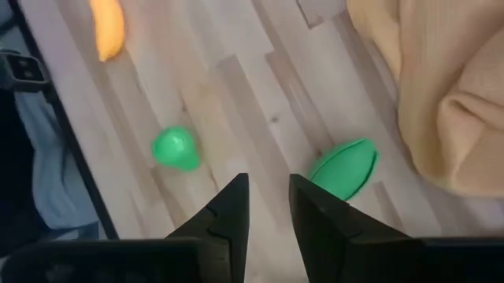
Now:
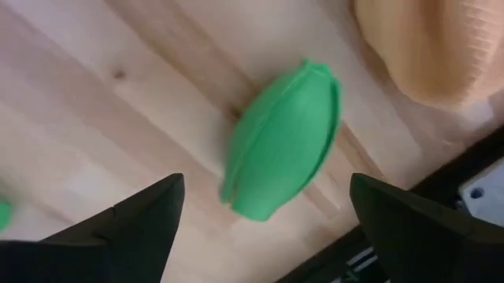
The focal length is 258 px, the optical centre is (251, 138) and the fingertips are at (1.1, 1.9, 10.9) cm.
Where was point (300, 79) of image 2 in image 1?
[356, 143]
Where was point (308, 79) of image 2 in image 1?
[360, 144]
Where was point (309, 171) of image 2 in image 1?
[348, 193]
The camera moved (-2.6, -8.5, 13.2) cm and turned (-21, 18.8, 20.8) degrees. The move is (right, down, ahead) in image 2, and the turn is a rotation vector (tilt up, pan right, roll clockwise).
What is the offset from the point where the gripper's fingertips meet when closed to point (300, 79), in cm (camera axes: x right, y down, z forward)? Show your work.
Same point in image 1: (356, 143)
Lens distortion: small
With the camera's turn undone = (356, 143) rotated by (21, -18.8, -20.8) degrees = (249, 25)
Shift in y = 25 − 79 = -54 px
Pixels from centre = 25 − 138 = -113 px
Depth = (focal length × move down − pixels from centre × move ahead) / shift = (258 × (-8.5) − (-113) × 13.2) / (-54) = (-2193 − (-1491.6)) / (-54) = -701.4 / (-54) = 13.0 cm
Right of the camera = (x − centre x) × depth / focal length = (300 − 251) × 13.0 / 258 = 2.5 cm
Down from the camera = (y − centre y) × depth / focal length = (79 − 138) × 13.0 / 258 = -3.0 cm
From the fingertips = (right, down, depth) − fingertips = (2.5, -3.0, 13.0) − (1.1, 1.9, 10.9) = (1.4, -4.9, 2.1) cm
Would closing now pinch that exact spot? no
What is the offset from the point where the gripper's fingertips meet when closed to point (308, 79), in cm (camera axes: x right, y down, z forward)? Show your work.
Same point in image 1: (360, 144)
Lens distortion: small
With the camera's turn undone = (360, 144) rotated by (21, -18.8, -20.8) degrees = (253, 25)
Shift in x = 253 − 308 = -55 px
Pixels from centre = 253 − 251 = 2 px
Depth = (focal length × move right − pixels from centre × move ahead) / shift = (258 × (-2.6) − 2 × 13.2) / (-55) = (-670.8 − 26.4) / (-55) = -697.2 / (-55) = 12.7 cm
Right of the camera = (x − centre x) × depth / focal length = (308 − 251) × 12.7 / 258 = 2.8 cm
Down from the camera = (y − centre y) × depth / focal length = (79 − 138) × 12.7 / 258 = -2.9 cm
From the fingertips = (right, down, depth) − fingertips = (2.8, -2.9, 12.7) − (1.1, 1.9, 10.9) = (1.7, -4.8, 1.8) cm
Would closing now pinch that exact spot? no
